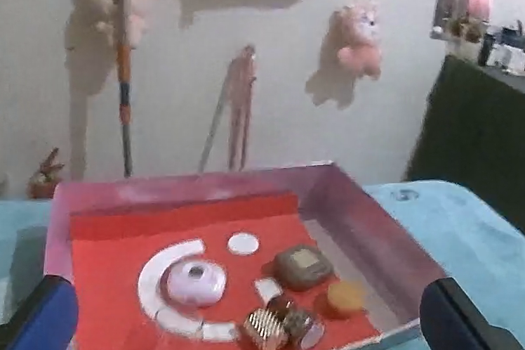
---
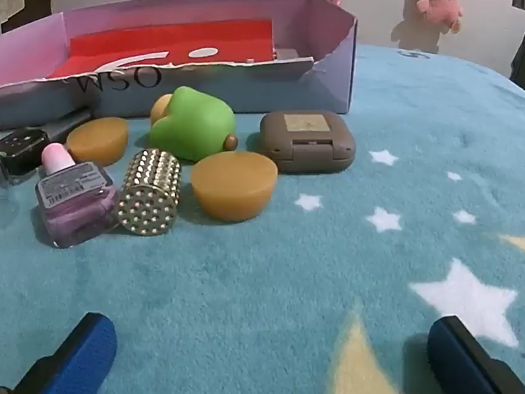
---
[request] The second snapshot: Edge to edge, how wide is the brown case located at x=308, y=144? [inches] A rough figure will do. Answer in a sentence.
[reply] The brown case located at x=308, y=144 is approximately 2in in width.
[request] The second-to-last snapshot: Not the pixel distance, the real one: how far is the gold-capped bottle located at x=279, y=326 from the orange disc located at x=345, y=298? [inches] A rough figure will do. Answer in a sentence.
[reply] In the real scene, the gold-capped bottle located at x=279, y=326 and the orange disc located at x=345, y=298 are separated by 3in, point to point.
